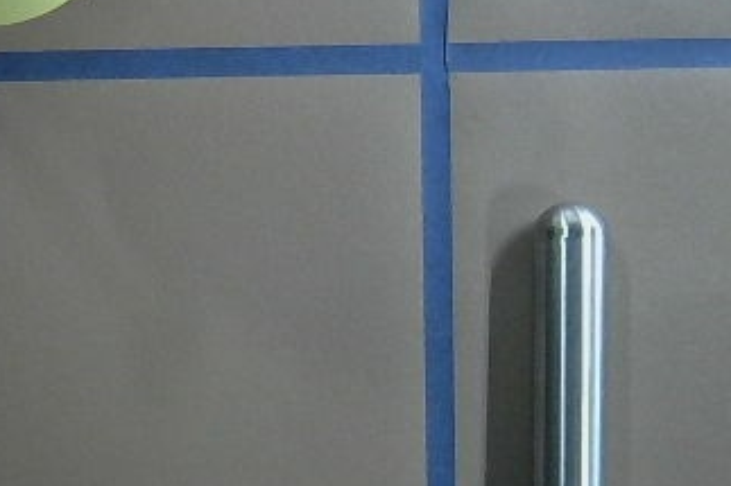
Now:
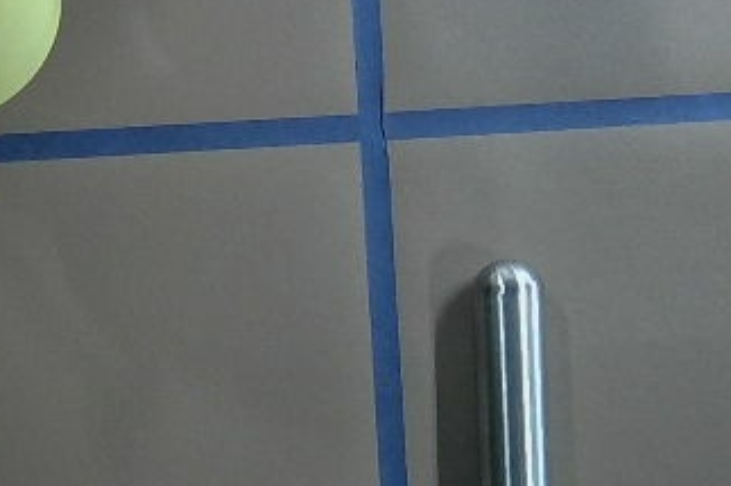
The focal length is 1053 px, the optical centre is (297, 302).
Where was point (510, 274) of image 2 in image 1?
[574, 217]
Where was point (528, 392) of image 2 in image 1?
[587, 341]
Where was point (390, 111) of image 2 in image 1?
[453, 42]
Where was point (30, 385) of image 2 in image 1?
[65, 315]
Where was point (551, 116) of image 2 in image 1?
[622, 53]
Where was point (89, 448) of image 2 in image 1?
[125, 384]
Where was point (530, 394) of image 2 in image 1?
[589, 344]
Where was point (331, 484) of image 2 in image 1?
[375, 431]
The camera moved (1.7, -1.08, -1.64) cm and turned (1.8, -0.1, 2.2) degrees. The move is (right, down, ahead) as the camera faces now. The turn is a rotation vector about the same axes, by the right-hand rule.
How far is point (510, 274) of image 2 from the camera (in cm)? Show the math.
Match in image 1: (574, 217)
Lens distortion: small
With the camera's turn undone = (574, 217) rotated by (-1.8, 0.1, -2.2) degrees = (573, 240)
Parallax in x = 573 − 510 = 63 px
Pixels from centre = 573 − 297 = 276 px
Depth = (focal length × move right − pixels from centre × move ahead) / parallax = (1053 × 1.7 − 276 × (-1.64)) / 63 = (1790.1 − (-452.64)) / 63 = 2242.74 / 63 = 35.6 cm
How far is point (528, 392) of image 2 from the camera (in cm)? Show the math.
Match in image 1: (587, 341)
Lens distortion: small
With the camera's turn undone = (587, 341) rotated by (-1.8, 0.1, -2.2) degrees = (591, 363)
Parallax in x = 591 − 528 = 63 px
Pixels from centre = 591 − 297 = 294 px
Depth = (focal length × move right − pixels from centre × move ahead) / parallax = (1053 × 1.7 − 294 × (-1.64)) / 63 = (1790.1 − (-482.16)) / 63 = 2272.26 / 63 = 36.1 cm
